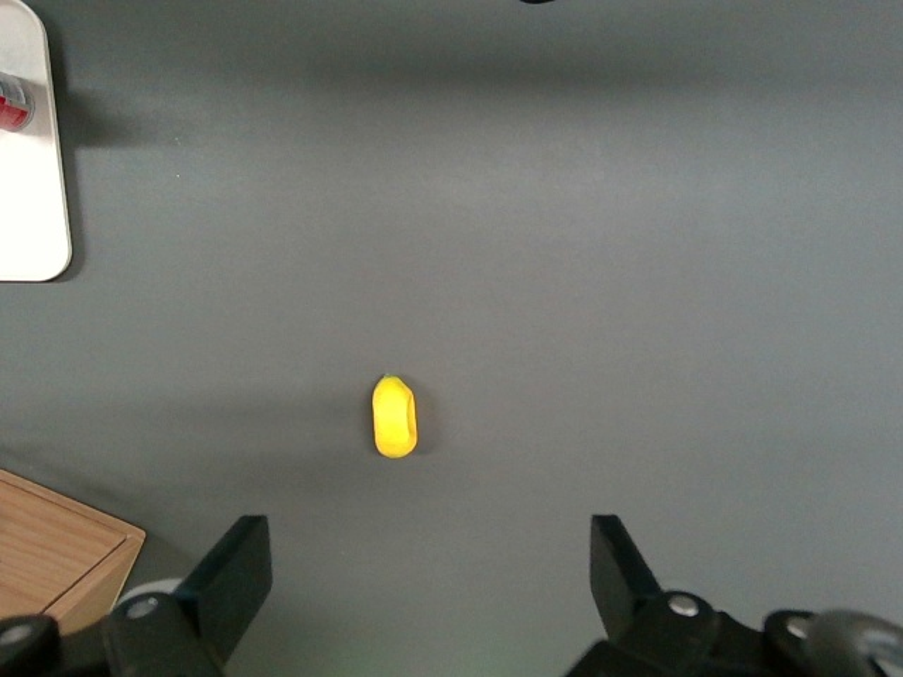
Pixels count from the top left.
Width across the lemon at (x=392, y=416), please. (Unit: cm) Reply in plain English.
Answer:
The breadth of the lemon at (x=392, y=416) is about 4.8 cm.
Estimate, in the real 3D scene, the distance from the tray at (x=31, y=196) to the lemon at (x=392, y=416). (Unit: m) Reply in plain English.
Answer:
Measured in 3D, the distance from the tray at (x=31, y=196) to the lemon at (x=392, y=416) is 0.426 m.
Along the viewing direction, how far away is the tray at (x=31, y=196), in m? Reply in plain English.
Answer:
The tray at (x=31, y=196) appears at a camera distance of 0.541 m.
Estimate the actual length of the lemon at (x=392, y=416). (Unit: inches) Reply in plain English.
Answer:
The real-world length of the lemon at (x=392, y=416) comes to approximately 3.4 in.
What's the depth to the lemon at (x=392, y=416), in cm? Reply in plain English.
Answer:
The lemon at (x=392, y=416) sits 55.0 cm from the camera.
